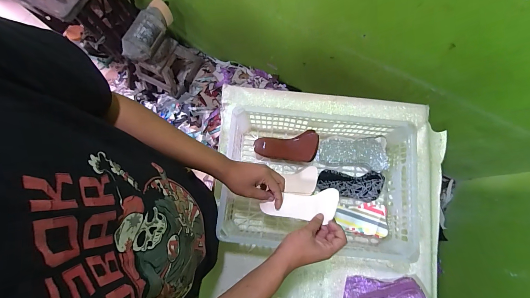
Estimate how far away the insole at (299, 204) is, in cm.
55.0
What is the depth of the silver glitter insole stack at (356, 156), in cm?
69.8
